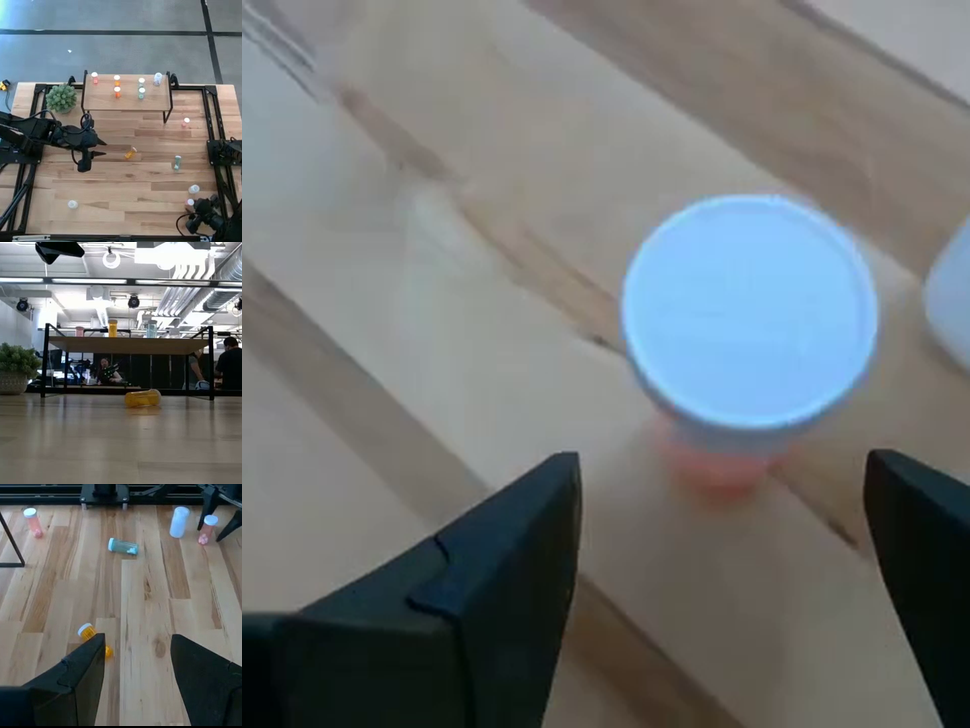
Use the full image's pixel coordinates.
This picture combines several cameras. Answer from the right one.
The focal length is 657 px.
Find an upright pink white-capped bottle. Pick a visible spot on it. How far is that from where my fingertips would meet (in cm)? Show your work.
Where the fingertips would meet: at (734, 474), depth ≈ 10.9 cm
Upright pink white-capped bottle: at (750, 324), depth ≈ 6.7 cm
Forward = object depth - fingertip depth = 6.7 - 10.9 = -4.2 cm
Right of the fingertips ≈ -0.2 cm
Down from the fingertips ≈ -2.2 cm
Distance = sqrt(forward^2 + right^2 + down^2) = sqrt((-4.2)^2 + (-0.2)^2 + (-2.2)^2) = 4.7 cm
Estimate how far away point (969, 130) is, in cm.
15.0
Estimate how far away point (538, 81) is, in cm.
15.4
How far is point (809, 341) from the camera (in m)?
0.067
